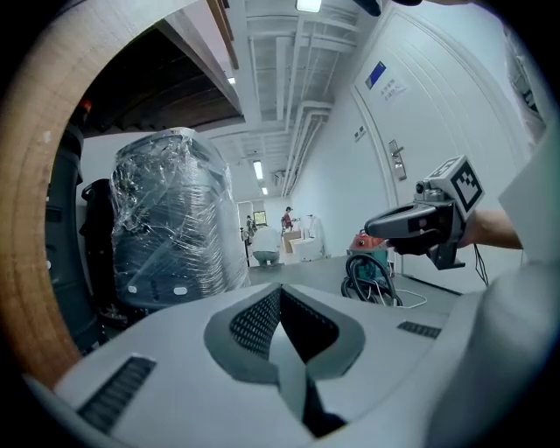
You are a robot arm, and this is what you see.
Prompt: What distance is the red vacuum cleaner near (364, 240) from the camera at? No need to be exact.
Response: 928 millimeters.

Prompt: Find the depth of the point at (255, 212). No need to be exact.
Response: 4865 millimeters.

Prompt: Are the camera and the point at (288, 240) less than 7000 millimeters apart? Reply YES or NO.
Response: YES.

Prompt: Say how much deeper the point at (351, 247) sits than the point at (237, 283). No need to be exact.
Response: 452 millimeters.

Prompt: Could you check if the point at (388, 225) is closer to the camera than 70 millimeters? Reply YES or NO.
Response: NO.

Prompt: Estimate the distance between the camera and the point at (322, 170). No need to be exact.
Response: 2542 millimeters.

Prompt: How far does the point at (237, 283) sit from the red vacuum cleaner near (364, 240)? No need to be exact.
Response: 949 millimeters.

